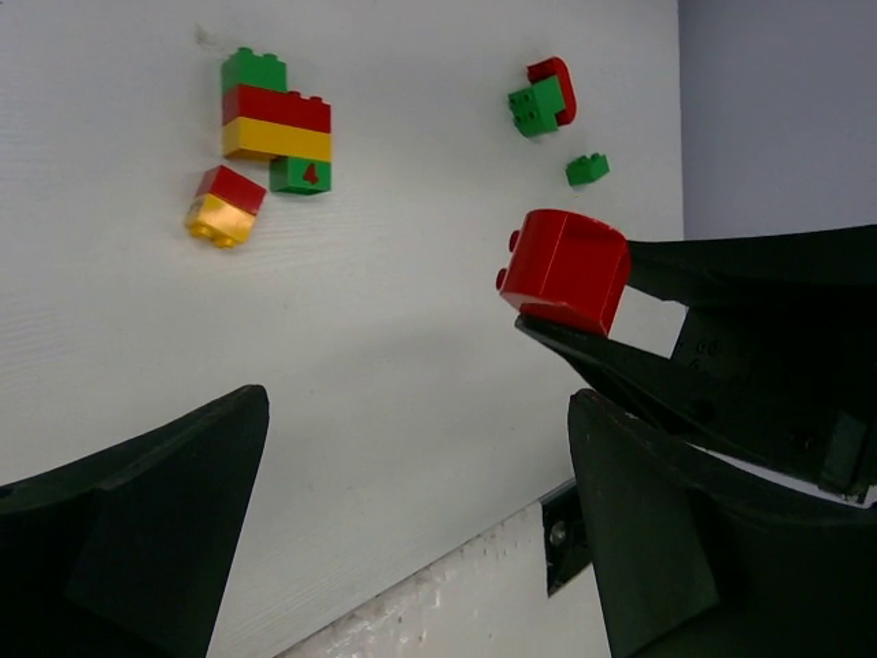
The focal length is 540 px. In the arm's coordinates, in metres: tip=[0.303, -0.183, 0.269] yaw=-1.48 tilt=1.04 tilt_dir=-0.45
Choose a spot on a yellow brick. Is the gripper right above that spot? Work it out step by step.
Yellow brick: pixel (248, 137)
Spot straight below the gripper: (168, 347)
Error right in the image ≈ 0.038 m
Error up in the image ≈ 0.129 m
Image right, in the arm's axes = (cos(yaw), sin(yaw)) = (cos(-1.48), sin(-1.48)) = (0.091, -0.996)
Image up, in the arm's axes = (-sin(yaw), cos(yaw)) = (0.996, 0.091)
Move = error right · image right + error up · image up = 0.038 · (0.091, -0.996) + 0.129 · (0.996, 0.091) = (0.132, -0.026) m
Goal = tip + move = (0.303, -0.183) + (0.132, -0.026) = (0.435, -0.209) m
Distance to move = √(0.132² + (-0.026)²) = 0.135 m
Lined up (within 0.02 m)? 0.135 ≥ 0.02, so no
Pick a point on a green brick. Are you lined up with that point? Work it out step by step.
Green brick: pixel (263, 71)
Spot straight below the gripper: (168, 347)
Error right in the image ≈ 0.047 m
Error up in the image ≈ 0.171 m
Image right, in the arm's axes = (cos(yaw), sin(yaw)) = (cos(-1.48), sin(-1.48)) = (0.091, -0.996)
Image up, in the arm's axes = (-sin(yaw), cos(yaw)) = (0.996, 0.091)
Move = error right · image right + error up · image up = 0.047 · (0.091, -0.996) + 0.171 · (0.996, 0.091) = (0.175, -0.031) m
Goal = tip + move = (0.303, -0.183) + (0.175, -0.031) = (0.478, -0.214) m
Distance to move = √(0.175² + (-0.031)²) = 0.178 m
Lined up (within 0.02 m)? 0.178 ≥ 0.02, so no
